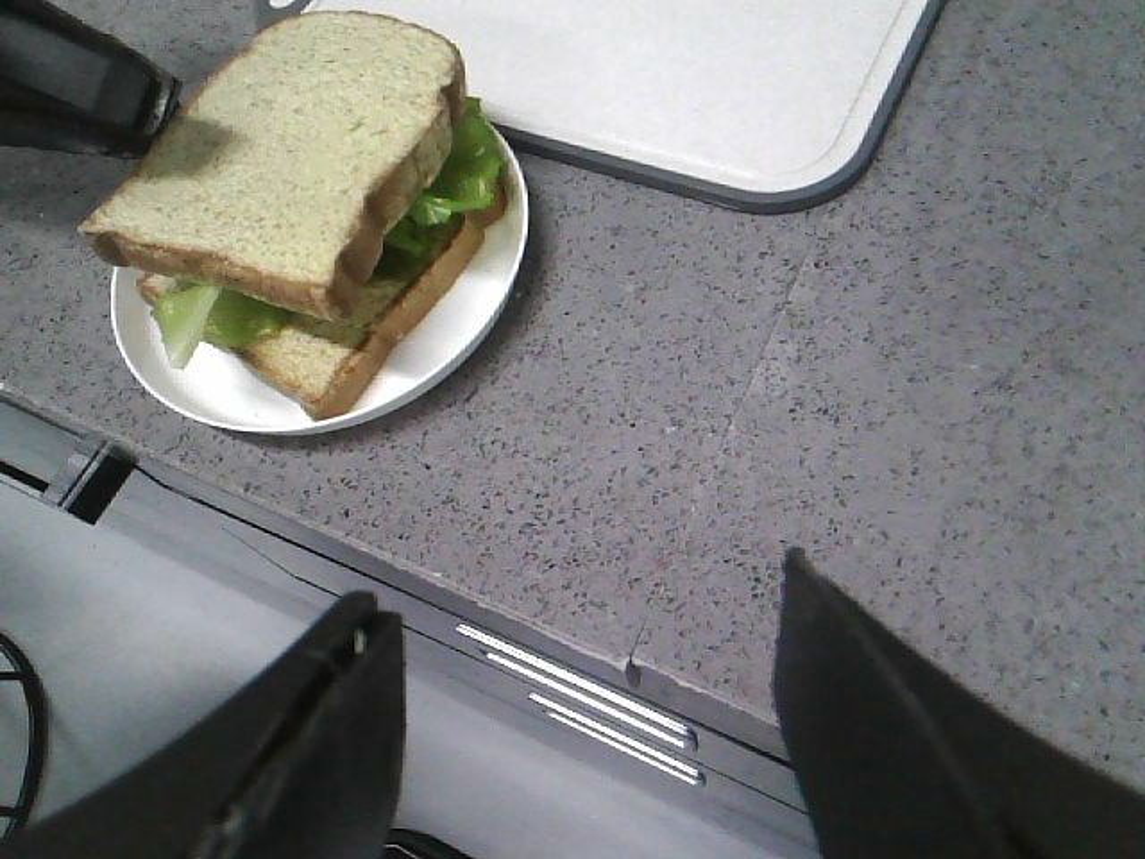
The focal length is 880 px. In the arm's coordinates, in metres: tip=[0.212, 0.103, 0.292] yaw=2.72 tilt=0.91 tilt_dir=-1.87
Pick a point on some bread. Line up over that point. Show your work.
Bread: pixel (279, 219)
Where the gripper would land: (684, 818)
Error right in the image ≈ -0.124 m
Error up in the image ≈ 0.192 m
Image right, in the arm's axes = (cos(yaw), sin(yaw)) = (cos(2.72), sin(2.72)) = (-0.912, 0.409)
Image up, in the arm's axes = (-sin(yaw), cos(yaw)) = (-0.409, -0.912)
Move = error right × image right + error up × image up = -0.124 × (-0.912, 0.409) + 0.192 × (-0.409, -0.912) = (0.035, -0.226) m
New position = tip + move = (0.212, 0.103) + (0.035, -0.226) = (0.247, -0.123) m
Length of the move = √(0.035² + (-0.226)²) = 0.229 m
Lined up to begin with (within 0.02 m)? 0.229 ≥ 0.02, so no
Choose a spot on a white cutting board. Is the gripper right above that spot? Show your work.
White cutting board: pixel (737, 102)
Where the gripper would land: (684, 818)
Error right in the image ≈ 0.048 m
Error up in the image ≈ 0.291 m
Image right, in the arm's axes = (cos(yaw), sin(yaw)) = (cos(2.72), sin(2.72)) = (-0.912, 0.409)
Image up, in the arm's axes = (-sin(yaw), cos(yaw)) = (-0.409, -0.912)
Move = error right × image right + error up × image up = 0.048 × (-0.912, 0.409) + 0.291 × (-0.409, -0.912) = (-0.163, -0.246) m
New position = tip + move = (0.212, 0.103) + (-0.163, -0.246) = (0.049, -0.143) m
Length of the move = √((-0.163)² + (-0.246)²) = 0.295 m
Lined up (within 0.02 m)? 0.295 ≥ 0.02, so no
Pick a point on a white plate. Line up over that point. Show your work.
White plate: pixel (217, 392)
Where the gripper would land: (684, 818)
Error right in the image ≈ -0.179 m
Error up in the image ≈ 0.165 m
Image right, in the arm's axes = (cos(yaw), sin(yaw)) = (cos(2.72), sin(2.72)) = (-0.912, 0.409)
Image up, in the arm's axes = (-sin(yaw), cos(yaw)) = (-0.409, -0.912)
Move = error right × image right + error up × image up = -0.179 × (-0.912, 0.409) + 0.165 × (-0.409, -0.912) = (0.096, -0.224) m
New position = tip + move = (0.212, 0.103) + (0.096, -0.224) = (0.308, -0.121) m
Length of the move = √(0.096² + (-0.224)²) = 0.244 m
Lined up to begin with (within 0.02 m)? 0.244 ≥ 0.02, so no
